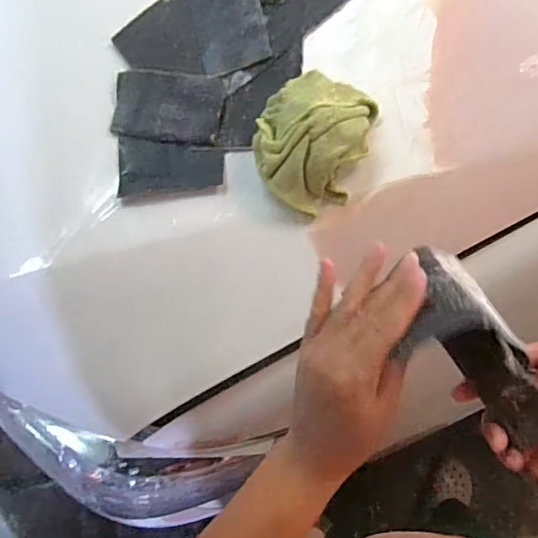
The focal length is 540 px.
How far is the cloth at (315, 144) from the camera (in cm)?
50.2
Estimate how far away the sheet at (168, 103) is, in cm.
55.6
